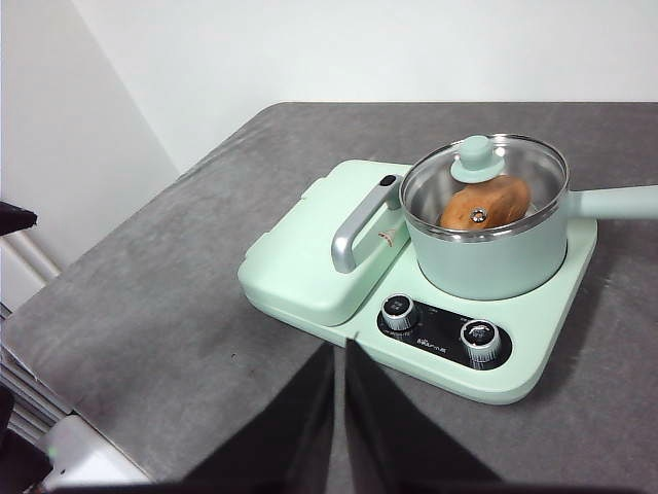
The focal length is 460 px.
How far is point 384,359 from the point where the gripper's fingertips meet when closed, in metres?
0.353

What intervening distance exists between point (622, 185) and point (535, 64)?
0.910 feet

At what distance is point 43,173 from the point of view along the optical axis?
1.392 m

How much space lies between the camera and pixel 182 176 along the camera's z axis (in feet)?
3.334

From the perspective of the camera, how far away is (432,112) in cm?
87.7

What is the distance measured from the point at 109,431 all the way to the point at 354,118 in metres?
0.703

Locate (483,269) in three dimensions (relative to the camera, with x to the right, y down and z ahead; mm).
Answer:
(135, 22, 427)

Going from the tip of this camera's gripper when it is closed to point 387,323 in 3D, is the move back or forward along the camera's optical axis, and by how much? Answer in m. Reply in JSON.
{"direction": "forward", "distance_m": 0.341}

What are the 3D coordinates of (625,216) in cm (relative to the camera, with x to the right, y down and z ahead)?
(25.9, -2.6, 41.8)

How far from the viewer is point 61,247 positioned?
1475 mm

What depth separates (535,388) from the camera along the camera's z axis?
434 millimetres

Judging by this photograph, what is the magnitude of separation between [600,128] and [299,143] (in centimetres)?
54.2

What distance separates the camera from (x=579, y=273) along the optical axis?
44.8 centimetres

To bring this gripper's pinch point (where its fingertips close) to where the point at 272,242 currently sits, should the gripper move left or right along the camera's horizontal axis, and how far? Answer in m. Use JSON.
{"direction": "left", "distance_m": 0.082}

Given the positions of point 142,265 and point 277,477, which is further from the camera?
point 142,265

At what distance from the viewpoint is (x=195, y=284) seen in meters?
0.716

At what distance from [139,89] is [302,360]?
1.312 metres

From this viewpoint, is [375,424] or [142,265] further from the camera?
[142,265]

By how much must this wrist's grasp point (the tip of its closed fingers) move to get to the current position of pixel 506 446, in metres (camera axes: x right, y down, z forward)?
(0.146, 0.145, 0.282)

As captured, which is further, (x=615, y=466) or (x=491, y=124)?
(x=491, y=124)

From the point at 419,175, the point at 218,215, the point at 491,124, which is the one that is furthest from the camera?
the point at 218,215

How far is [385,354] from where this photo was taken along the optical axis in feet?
1.487

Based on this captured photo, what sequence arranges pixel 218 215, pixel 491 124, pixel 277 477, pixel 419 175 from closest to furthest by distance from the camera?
pixel 277 477
pixel 419 175
pixel 491 124
pixel 218 215

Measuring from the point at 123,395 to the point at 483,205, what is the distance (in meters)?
0.493

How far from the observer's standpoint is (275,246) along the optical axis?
0.574 meters

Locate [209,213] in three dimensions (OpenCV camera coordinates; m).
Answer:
(-0.238, -0.059, 0.862)

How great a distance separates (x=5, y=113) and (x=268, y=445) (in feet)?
5.118
